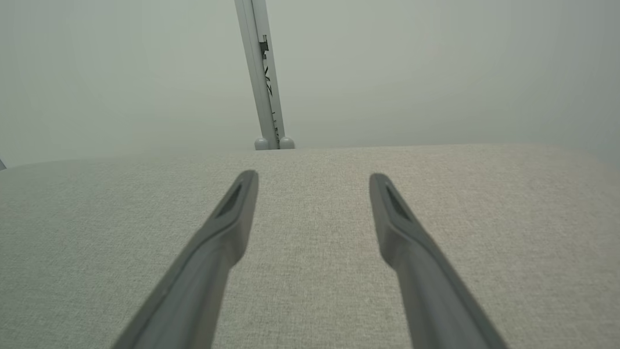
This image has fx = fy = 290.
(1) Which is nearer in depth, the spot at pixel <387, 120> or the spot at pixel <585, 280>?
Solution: spot at pixel <585, 280>
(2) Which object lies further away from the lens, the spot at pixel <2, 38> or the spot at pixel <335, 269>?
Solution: spot at pixel <2, 38>
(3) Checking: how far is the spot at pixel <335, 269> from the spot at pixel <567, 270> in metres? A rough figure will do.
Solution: 0.19
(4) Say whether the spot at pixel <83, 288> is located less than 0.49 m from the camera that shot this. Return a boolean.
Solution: true
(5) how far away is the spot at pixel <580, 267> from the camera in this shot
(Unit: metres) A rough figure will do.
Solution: 0.22
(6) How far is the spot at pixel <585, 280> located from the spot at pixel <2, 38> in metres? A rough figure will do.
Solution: 1.23
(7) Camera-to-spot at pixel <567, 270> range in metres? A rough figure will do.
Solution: 0.22
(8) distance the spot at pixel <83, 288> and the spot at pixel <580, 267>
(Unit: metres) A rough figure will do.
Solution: 0.42
